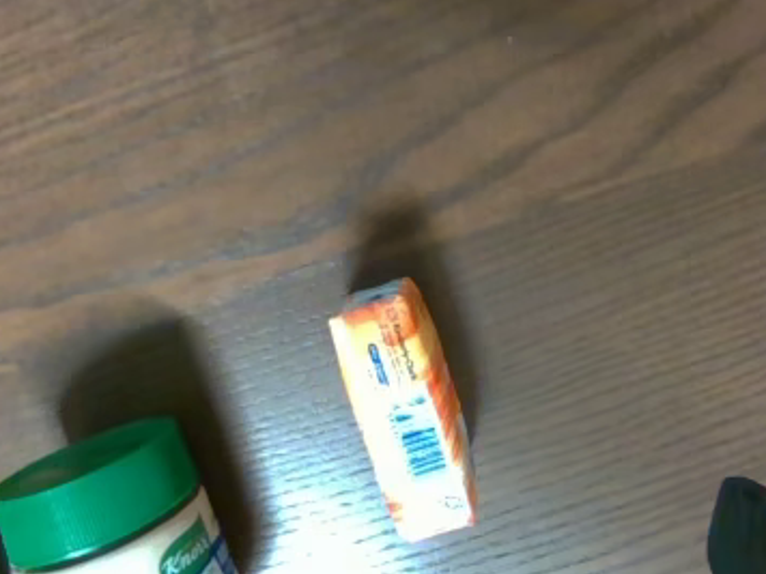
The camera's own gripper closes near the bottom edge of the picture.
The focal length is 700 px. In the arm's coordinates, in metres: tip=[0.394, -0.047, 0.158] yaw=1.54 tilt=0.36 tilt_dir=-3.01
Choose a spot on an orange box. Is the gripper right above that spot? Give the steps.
Orange box: at (396, 375)
Going straight down, the gripper lands at: (365, 389)
Gap right in the picture ≈ 0.010 m
Gap up in the picture ≈ 0.004 m
Picture right, in the arm's axes = (cos(yaw), sin(yaw)) = (cos(1.54), sin(1.54)) = (0.031, 1.000)
Picture up, in the arm's axes = (-sin(yaw), cos(yaw)) = (-1.000, 0.031)
Move = gap right · picture right + gap up · picture up = 0.010 · (0.031, 1.000) + 0.004 · (-1.000, 0.031) = (-0.004, 0.010) m
Target = tip + move = (0.394, -0.047) + (-0.004, 0.010) = (0.390, -0.037) m
Length of the move = √((-0.004)² + 0.010²) = 0.011 m
Lined up (within 0.02 m)? 0.011 < 0.02, so yes
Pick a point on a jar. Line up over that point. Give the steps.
Jar: at (123, 572)
Going straight down, the gripper lands at: (365, 389)
Gap right in the picture ≈ -0.071 m
Gap up in the picture ≈ -0.056 m
Picture right, in the arm's axes = (cos(yaw), sin(yaw)) = (cos(1.54), sin(1.54)) = (0.031, 1.000)
Picture up, in the arm's axes = (-sin(yaw), cos(yaw)) = (-1.000, 0.031)
Move = gap right · picture right + gap up · picture up = -0.071 · (0.031, 1.000) + (-0.056) · (-1.000, 0.031) = (0.054, -0.073) m
Target = tip + move = (0.394, -0.047) + (0.054, -0.073) = (0.448, -0.120) m
Length of the move = √(0.054² + (-0.073)²) = 0.091 m
Already lined up (within 0.02 m)? 0.091 ≥ 0.02, so no
